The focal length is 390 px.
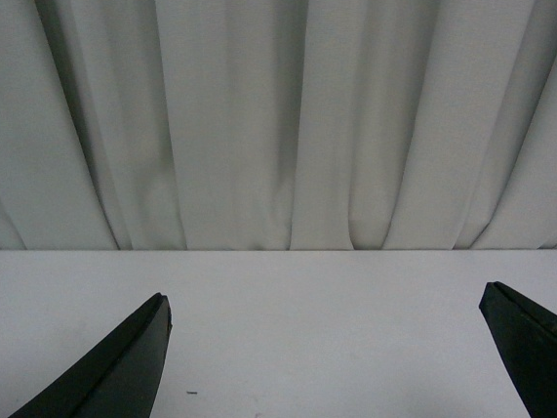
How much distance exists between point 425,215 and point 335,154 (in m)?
0.144

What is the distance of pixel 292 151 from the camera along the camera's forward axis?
0.441m

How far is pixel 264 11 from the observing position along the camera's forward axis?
354 millimetres

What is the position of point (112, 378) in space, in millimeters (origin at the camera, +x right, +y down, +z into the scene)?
(-31, 32, 72)

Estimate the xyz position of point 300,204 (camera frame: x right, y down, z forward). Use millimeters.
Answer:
(27, -5, 465)

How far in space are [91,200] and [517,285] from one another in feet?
1.729

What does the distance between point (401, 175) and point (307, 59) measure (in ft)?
0.590

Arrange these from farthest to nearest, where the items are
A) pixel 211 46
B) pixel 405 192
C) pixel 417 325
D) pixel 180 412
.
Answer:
pixel 405 192 > pixel 417 325 > pixel 211 46 > pixel 180 412

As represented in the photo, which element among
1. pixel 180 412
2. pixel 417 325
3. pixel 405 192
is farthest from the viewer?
pixel 405 192

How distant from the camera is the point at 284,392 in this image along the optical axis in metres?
0.346

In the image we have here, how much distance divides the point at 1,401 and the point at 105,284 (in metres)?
0.155

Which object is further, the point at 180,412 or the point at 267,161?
the point at 267,161

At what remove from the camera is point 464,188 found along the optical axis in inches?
17.40

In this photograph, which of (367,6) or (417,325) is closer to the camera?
(367,6)

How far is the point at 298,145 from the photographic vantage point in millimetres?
413

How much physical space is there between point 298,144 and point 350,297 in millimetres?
184

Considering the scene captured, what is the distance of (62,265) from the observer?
1.657 ft

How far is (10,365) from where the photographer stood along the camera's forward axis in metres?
0.377

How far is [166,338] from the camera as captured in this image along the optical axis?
0.099 m

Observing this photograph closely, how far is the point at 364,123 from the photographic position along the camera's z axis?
16.42 inches

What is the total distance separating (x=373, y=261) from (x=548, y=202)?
0.216 meters

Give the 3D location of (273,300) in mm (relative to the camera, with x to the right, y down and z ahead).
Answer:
(-6, 104, 444)

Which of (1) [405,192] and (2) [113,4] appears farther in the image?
(1) [405,192]
